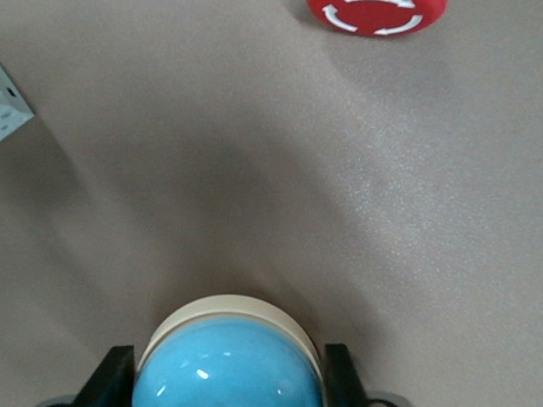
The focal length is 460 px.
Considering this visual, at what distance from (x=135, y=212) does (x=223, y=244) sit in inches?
1.26

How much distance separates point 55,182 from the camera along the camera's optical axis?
154 millimetres

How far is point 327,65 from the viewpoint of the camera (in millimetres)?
147

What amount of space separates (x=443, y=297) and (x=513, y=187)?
0.140ft

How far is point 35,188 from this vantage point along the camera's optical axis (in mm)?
154

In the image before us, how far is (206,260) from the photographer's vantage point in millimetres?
155

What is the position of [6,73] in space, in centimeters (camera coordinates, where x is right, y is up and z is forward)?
(-9.0, 4.4, 15.0)

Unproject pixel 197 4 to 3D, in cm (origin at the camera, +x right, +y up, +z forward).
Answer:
(-2.4, 6.5, 14.5)

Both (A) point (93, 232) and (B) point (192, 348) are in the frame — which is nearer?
(B) point (192, 348)

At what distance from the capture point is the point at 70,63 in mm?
149

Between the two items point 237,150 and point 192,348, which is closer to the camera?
point 192,348

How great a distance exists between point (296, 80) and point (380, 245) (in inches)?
2.41

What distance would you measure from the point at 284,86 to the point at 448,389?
0.117 meters

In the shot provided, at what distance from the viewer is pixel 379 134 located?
5.85 inches

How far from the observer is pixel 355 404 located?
0.385 ft

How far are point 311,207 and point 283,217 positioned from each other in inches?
0.39

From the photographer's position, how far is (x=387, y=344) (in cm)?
15.6

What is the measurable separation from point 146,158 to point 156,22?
1.76 inches

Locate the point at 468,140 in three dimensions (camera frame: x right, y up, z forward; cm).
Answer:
(6.4, 2.1, 14.8)

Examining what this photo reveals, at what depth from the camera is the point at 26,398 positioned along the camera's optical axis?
16.2 centimetres
